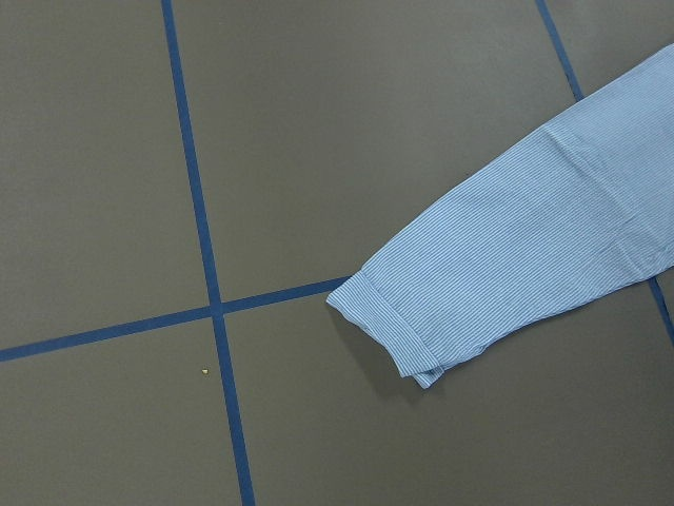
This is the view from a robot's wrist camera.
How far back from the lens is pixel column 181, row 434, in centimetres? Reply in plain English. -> In this image, the depth of pixel column 181, row 434 is roughly 40.2 centimeters.
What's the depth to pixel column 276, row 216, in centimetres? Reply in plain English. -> The depth at pixel column 276, row 216 is 45.8 centimeters.
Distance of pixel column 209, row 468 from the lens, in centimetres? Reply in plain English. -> From the viewpoint of this photo, pixel column 209, row 468 is 39.7 centimeters away.
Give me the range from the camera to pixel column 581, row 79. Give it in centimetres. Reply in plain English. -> From where the picture was taken, pixel column 581, row 79 is about 51.8 centimeters away.
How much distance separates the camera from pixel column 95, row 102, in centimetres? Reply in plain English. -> Relative to the camera, pixel column 95, row 102 sits at a depth of 47.8 centimeters.
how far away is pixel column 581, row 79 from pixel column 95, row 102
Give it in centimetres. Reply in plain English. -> A straight line from pixel column 95, row 102 to pixel column 581, row 79 would be 49.9 centimeters long.
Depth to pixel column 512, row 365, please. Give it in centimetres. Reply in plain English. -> In this image, the depth of pixel column 512, row 365 is roughly 43.4 centimeters.
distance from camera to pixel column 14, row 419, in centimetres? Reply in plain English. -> The camera sees pixel column 14, row 419 at a depth of 39.8 centimeters.
